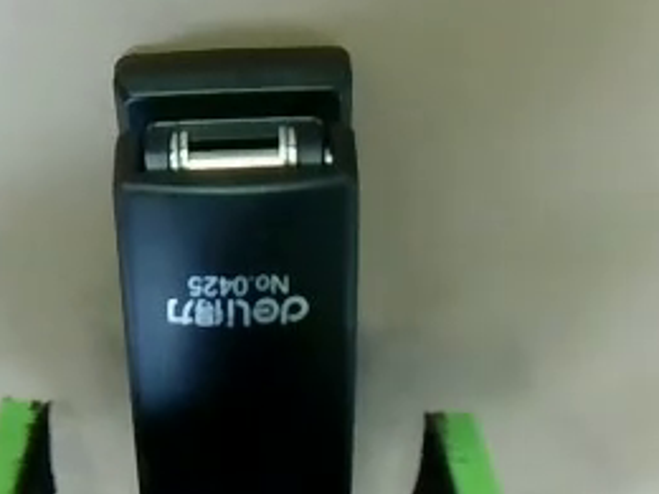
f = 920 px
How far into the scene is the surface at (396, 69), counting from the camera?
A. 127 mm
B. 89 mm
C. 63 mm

A. 127 mm

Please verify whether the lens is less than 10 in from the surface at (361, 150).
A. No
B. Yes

B. Yes

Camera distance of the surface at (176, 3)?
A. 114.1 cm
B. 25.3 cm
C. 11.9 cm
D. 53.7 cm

C. 11.9 cm

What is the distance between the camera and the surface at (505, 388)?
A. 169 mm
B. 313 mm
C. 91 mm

A. 169 mm

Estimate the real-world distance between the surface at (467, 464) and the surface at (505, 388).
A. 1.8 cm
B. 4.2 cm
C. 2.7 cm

B. 4.2 cm

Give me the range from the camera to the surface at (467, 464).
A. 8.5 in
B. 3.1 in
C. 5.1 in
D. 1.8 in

C. 5.1 in

